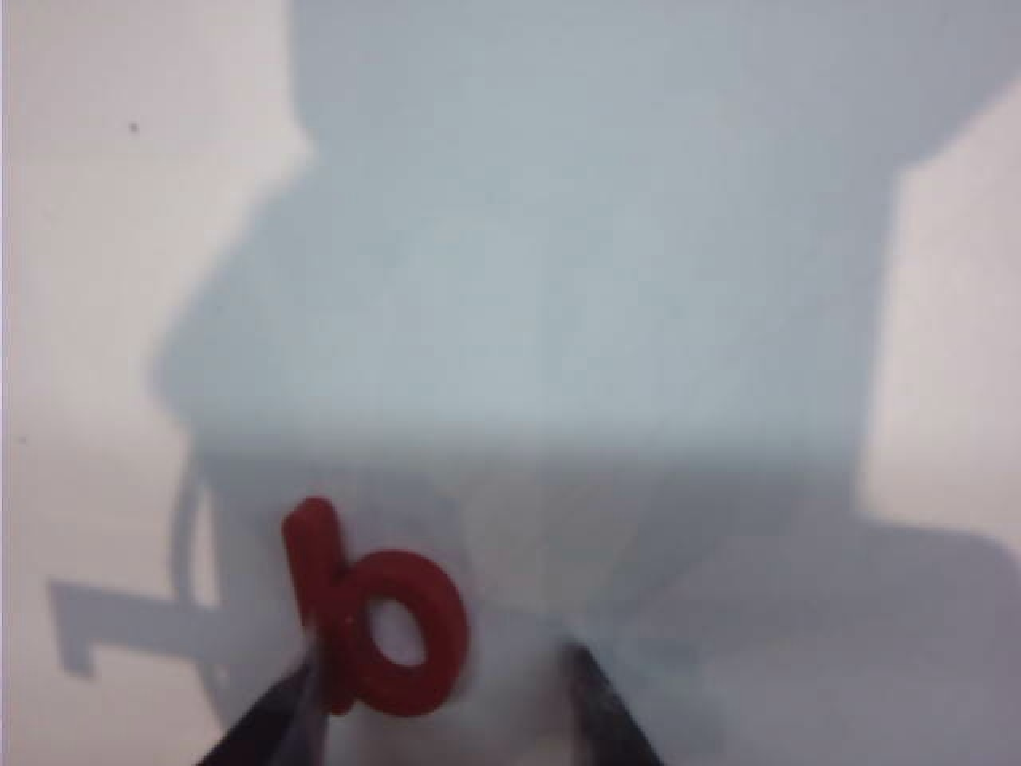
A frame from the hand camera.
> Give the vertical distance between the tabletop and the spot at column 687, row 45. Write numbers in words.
Zero centimetres
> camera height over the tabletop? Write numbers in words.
Eight centimetres
